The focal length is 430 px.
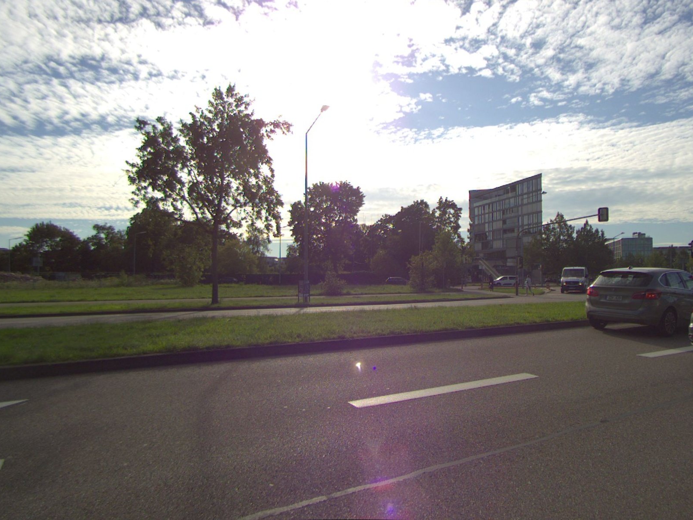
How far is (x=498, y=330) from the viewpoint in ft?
32.9

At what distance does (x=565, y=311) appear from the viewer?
12078 millimetres

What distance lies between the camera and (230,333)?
310 inches

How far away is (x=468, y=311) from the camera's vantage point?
12.1 metres

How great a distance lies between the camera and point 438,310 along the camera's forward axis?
486 inches

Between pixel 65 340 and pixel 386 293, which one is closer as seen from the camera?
pixel 65 340

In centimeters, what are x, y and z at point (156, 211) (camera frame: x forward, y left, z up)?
(2179, 960, 237)

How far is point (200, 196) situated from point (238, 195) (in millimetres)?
2582

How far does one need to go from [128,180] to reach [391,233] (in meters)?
61.6

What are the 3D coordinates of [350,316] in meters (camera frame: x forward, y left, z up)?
(10.25, -0.09, -1.31)

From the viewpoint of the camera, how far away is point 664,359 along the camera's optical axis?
691cm

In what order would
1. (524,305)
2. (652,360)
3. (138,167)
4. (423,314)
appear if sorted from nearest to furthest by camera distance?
(652,360) → (423,314) → (524,305) → (138,167)

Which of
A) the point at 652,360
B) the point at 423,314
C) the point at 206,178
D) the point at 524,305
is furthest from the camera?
the point at 206,178

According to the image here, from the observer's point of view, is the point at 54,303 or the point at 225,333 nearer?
the point at 225,333

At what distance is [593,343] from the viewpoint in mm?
8423

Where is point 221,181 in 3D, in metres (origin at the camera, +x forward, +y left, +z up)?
(23.60, 6.87, 4.14)

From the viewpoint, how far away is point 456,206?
79.3 metres

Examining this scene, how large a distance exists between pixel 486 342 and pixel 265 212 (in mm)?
16882

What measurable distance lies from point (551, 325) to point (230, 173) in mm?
17675

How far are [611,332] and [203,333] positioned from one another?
29.8ft

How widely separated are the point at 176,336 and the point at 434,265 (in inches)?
1452

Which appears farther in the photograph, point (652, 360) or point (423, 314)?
point (423, 314)

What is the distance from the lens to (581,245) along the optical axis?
256 feet
